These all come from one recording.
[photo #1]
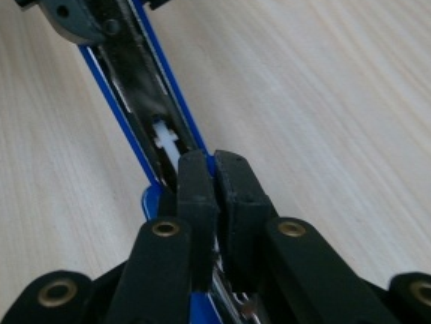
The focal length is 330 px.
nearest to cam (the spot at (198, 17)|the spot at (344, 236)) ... The spot at (344, 236)
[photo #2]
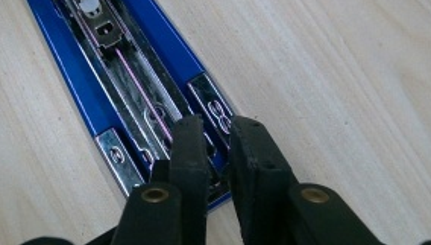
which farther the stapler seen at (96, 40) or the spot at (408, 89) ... The spot at (408, 89)
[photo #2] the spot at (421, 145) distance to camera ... 6.0 inches
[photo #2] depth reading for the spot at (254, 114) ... 5.9 inches
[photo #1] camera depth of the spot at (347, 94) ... 7.2 inches
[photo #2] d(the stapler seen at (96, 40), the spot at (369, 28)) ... 4.9 inches
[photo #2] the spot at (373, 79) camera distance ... 6.1 inches
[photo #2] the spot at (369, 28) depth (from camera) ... 6.3 inches
